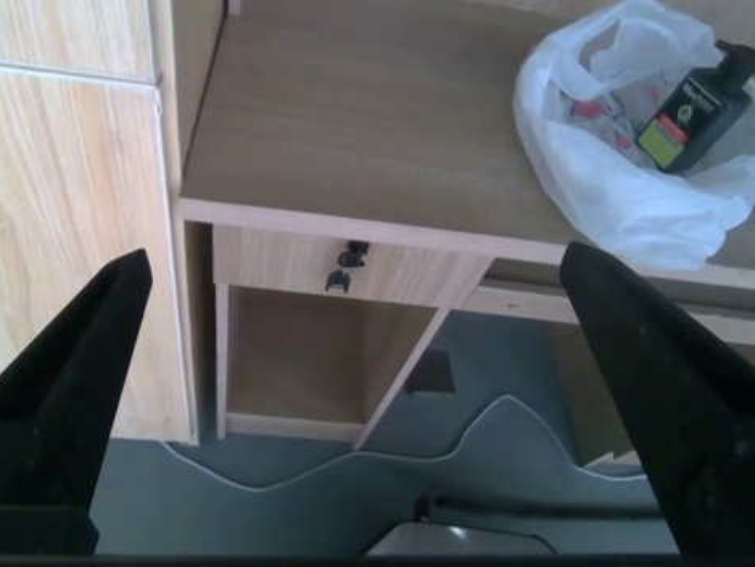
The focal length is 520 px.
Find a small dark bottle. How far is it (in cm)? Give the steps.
Position in the image: (707, 102)
Edge pixels: (681, 83), (728, 128)
Apparent span = √((728 - 681)² + (128 - 83)²) = 65 px
True span ≈ 6.5 cm
Distance = focal length × true span / apparent span = 520 × 6.5 / 65 = 52.0 cm
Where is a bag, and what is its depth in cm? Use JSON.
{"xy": [602, 70], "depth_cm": 58.6}
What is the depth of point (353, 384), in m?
0.993
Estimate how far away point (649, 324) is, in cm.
9.9
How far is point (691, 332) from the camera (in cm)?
9.4
